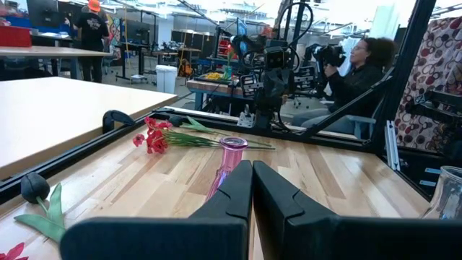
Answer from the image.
Operator: lateral offset of the pink vase from the end effector's fingertips.
Robot: 0.3in to the left
Operator: Forward gap along the approach axis between gripper tips and the pink vase?
Robot: 5.8in
